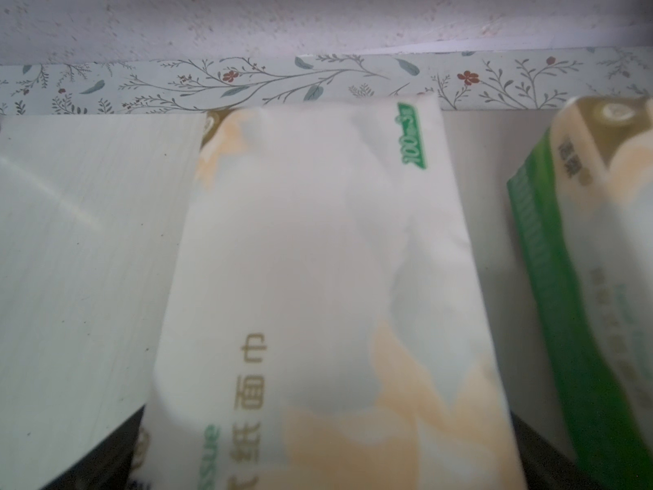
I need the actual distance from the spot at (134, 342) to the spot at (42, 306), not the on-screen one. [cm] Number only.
5.6

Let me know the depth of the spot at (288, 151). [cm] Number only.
9.2

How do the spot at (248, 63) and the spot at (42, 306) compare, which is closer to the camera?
spot at (42, 306)

